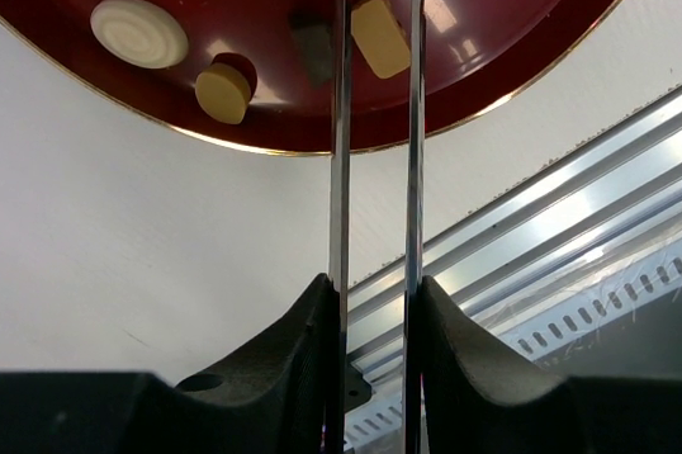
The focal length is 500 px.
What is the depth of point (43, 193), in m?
0.262
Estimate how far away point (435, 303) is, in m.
0.117
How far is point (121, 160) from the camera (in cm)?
25.4
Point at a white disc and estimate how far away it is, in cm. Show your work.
Position in the image: (137, 31)
Edges: (125, 59), (153, 5)
Apparent size = sqrt((153 - 125)^2 + (59 - 5)^2) = 61 px
Real size ≈ 2.6 cm
Distance from the camera = focal length * real size / apparent size = 500 * 2.6 / 61 = 21.3 cm
